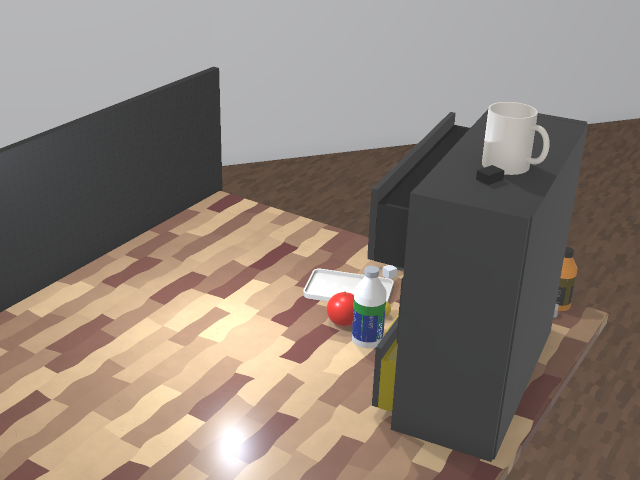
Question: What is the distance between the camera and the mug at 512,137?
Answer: approximately 1.49 metres

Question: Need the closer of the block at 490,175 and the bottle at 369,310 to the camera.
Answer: the block

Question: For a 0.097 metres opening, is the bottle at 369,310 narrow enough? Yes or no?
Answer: yes

